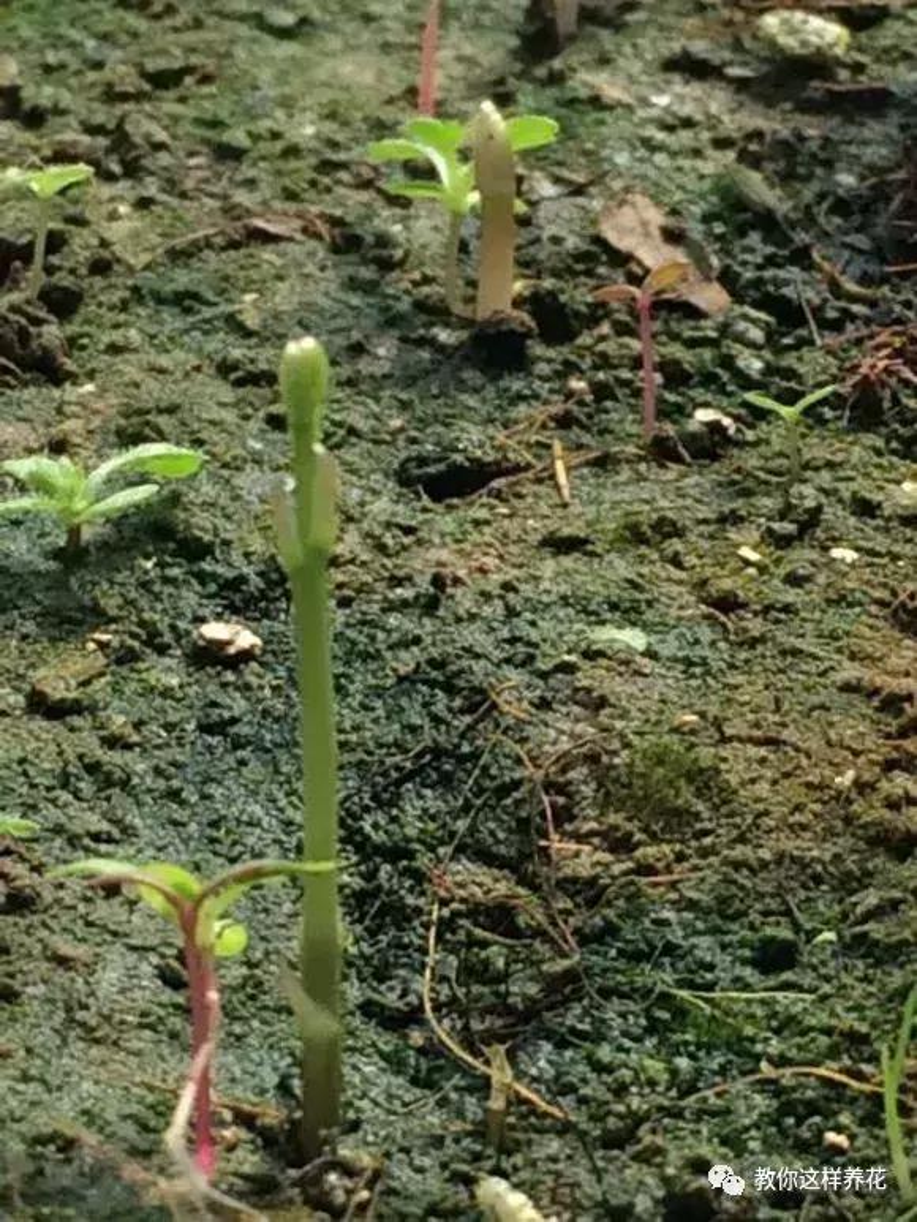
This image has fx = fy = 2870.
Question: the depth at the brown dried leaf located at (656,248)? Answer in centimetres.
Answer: About 36.0cm from the camera.

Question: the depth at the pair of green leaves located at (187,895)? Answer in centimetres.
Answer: About 21.6cm from the camera.

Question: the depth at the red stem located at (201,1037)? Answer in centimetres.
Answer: About 22.2cm from the camera.

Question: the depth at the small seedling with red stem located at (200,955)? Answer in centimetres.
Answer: About 21.9cm from the camera.

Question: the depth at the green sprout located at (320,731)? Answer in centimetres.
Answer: About 21.8cm from the camera.

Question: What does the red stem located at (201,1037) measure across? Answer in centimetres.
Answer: 0.2cm, roughly.

